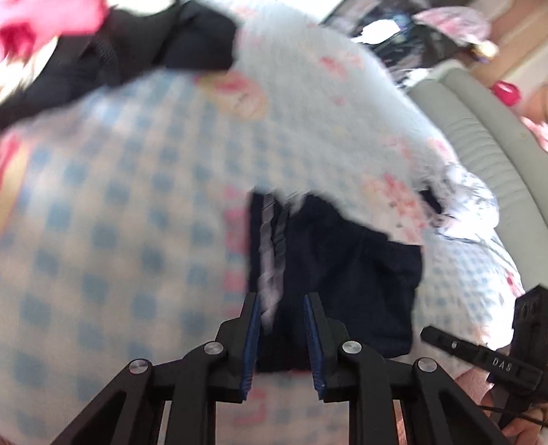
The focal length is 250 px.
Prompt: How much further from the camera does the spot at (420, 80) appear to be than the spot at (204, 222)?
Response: 104.2 cm

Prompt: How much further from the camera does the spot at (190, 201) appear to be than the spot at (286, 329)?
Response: 3.0 cm

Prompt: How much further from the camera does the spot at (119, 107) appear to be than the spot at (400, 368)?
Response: 11.1 cm

